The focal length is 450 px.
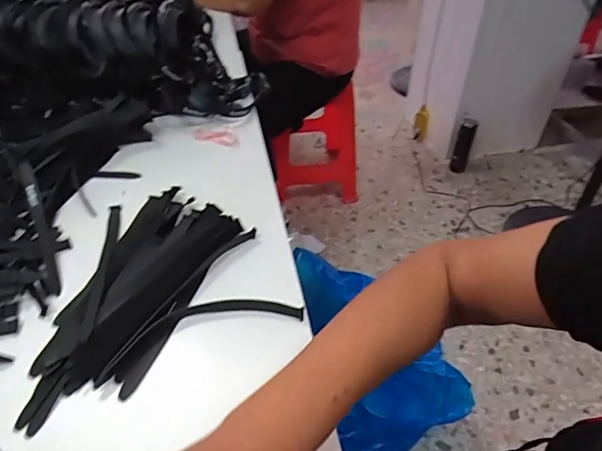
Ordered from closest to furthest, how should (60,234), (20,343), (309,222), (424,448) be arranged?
(20,343)
(60,234)
(424,448)
(309,222)

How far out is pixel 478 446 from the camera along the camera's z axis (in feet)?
3.545

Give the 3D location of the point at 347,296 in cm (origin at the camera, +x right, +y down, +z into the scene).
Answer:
(11.4, 17.6, 112.7)

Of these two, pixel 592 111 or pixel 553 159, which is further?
pixel 592 111

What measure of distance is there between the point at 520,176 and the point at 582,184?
0.785ft

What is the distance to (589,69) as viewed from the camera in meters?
1.906

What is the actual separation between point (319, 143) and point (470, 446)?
53.37 inches

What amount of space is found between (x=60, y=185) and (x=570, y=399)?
1.250 m

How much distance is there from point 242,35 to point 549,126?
1.302 metres

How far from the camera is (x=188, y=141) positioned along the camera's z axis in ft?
2.175

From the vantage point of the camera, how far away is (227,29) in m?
1.000

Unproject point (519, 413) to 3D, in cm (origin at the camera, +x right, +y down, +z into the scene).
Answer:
(53.5, 46.2, 113.1)

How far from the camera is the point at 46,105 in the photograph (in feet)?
2.223

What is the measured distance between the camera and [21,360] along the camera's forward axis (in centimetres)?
39.8

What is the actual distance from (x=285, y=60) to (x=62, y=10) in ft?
2.695

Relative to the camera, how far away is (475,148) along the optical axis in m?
1.798

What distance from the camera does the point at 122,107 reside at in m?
0.640

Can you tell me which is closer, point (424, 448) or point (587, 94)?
point (424, 448)

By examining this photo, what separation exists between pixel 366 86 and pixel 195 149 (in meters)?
1.945

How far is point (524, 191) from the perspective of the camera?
1.707 meters

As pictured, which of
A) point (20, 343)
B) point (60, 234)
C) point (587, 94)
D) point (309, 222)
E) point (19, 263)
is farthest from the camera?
point (587, 94)

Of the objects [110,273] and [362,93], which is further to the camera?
[362,93]

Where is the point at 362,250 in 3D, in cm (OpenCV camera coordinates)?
(20.4, 8.3, 150.5)
